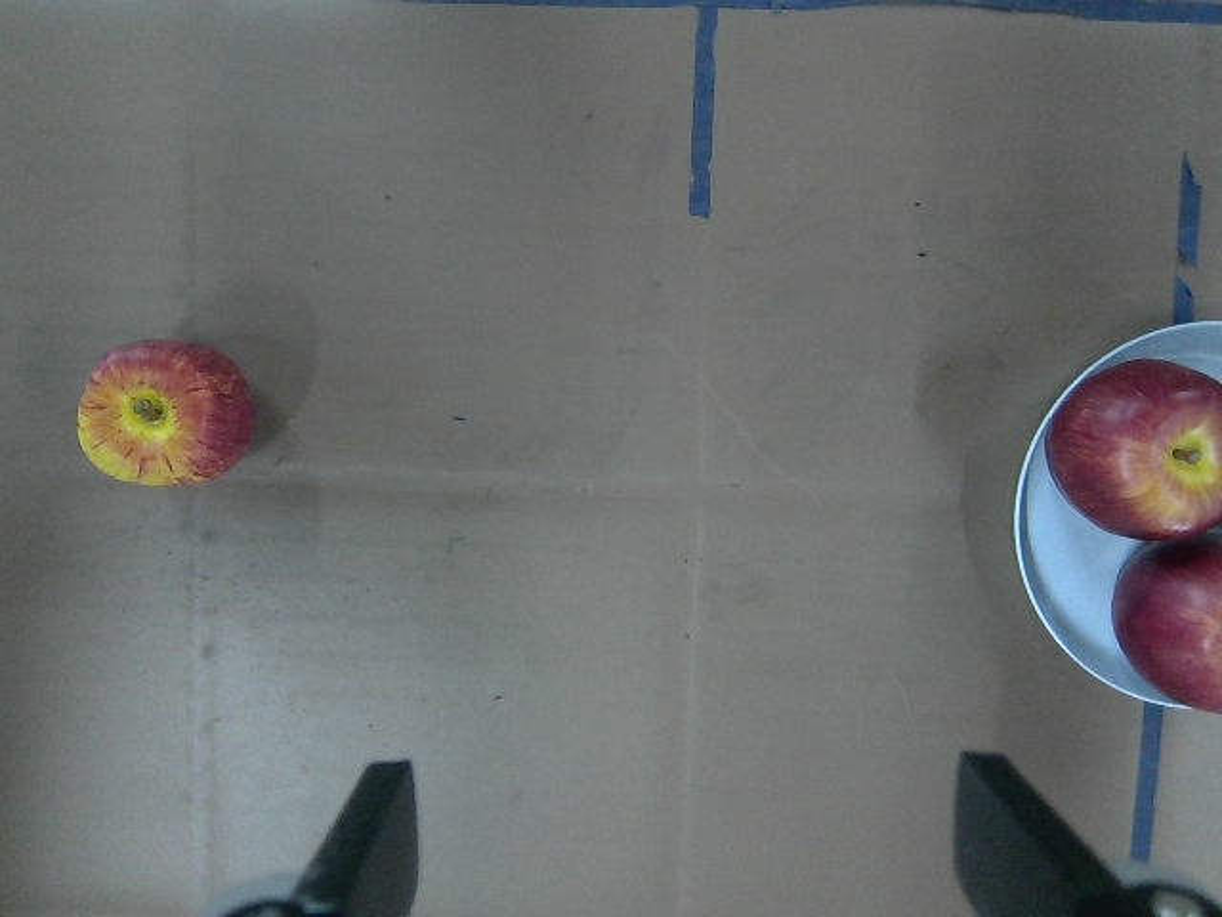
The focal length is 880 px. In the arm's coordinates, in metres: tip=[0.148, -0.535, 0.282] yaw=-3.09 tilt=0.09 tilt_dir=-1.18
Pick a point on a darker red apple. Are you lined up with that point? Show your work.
Darker red apple: at (1169, 591)
Where the gripper would land: (659, 572)
Error right in the picture ≈ 0.221 m
Error up in the picture ≈ -0.004 m
Picture right, in the arm's axes = (cos(yaw), sin(yaw)) = (cos(-3.09), sin(-3.09)) = (-0.999, -0.052)
Picture up, in the arm's axes = (-sin(yaw), cos(yaw)) = (0.052, -0.999)
Move = error right * picture right + error up * picture up = 0.221 * (-0.999, -0.052) + (-0.004) * (0.052, -0.999) = (-0.221, -0.007) m
Target = tip + move = (0.148, -0.535) + (-0.221, -0.007) = (-0.073, -0.542) m
Length of the move = sqrt((-0.221)^2 + (-0.007)^2) = 0.221 m
Lined up (within 0.02 m)? 0.221 >= 0.02, so no
